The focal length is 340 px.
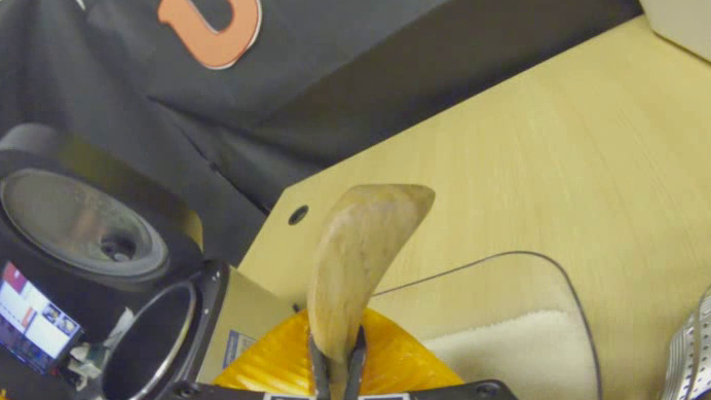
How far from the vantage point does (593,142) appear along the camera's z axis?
0.290 meters

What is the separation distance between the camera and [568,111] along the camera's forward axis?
13.73 inches

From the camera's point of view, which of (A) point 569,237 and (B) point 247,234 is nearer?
(A) point 569,237

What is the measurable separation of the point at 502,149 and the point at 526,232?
16.0 cm

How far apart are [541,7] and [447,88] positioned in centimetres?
24.0

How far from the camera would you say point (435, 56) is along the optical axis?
485mm

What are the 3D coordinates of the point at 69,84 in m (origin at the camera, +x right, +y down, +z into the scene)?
(-0.937, -0.385, 0.696)

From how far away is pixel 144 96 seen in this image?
33.08 inches

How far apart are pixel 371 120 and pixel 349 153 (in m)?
0.125

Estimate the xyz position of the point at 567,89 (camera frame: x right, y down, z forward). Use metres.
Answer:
(0.308, -0.166, 0.374)

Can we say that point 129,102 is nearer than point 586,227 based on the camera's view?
No

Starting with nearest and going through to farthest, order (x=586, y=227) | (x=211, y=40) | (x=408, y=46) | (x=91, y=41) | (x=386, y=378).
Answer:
1. (x=386, y=378)
2. (x=586, y=227)
3. (x=408, y=46)
4. (x=211, y=40)
5. (x=91, y=41)

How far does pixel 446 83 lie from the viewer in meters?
0.526

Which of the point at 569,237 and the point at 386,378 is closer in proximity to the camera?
the point at 386,378

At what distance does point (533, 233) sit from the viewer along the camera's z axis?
0.923 ft

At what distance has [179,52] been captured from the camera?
681mm

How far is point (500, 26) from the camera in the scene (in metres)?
0.399

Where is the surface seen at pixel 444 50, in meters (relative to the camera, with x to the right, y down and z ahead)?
(0.149, -0.270, 0.470)

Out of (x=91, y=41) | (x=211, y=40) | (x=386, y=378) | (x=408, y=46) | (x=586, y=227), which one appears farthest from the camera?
(x=91, y=41)

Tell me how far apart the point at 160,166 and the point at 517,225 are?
0.978m

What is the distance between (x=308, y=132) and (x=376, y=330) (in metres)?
0.660

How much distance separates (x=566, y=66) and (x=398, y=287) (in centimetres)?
45.2

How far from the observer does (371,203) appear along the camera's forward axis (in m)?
0.101
